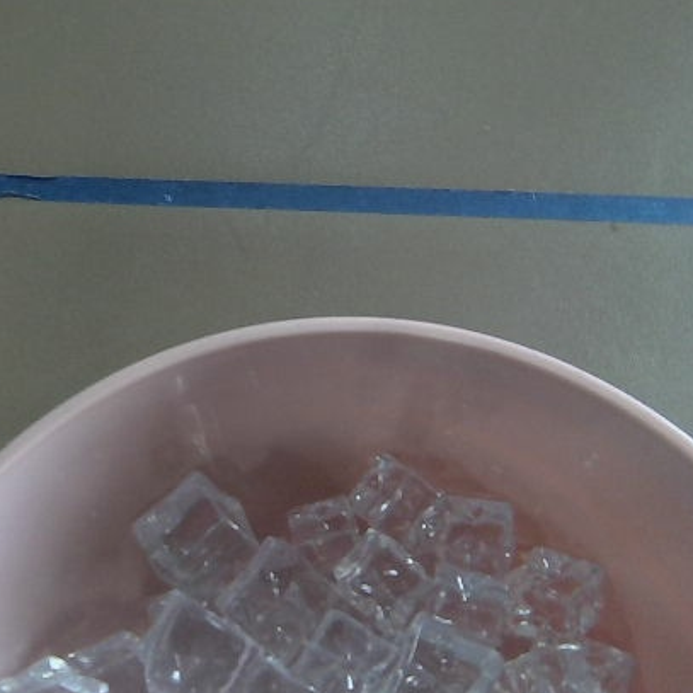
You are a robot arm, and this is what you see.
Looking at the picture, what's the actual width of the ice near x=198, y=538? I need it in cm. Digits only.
2.8
